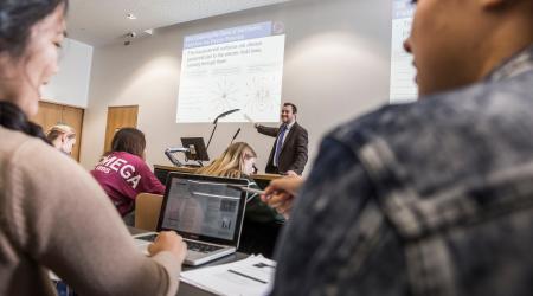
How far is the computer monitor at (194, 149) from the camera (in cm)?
453.9
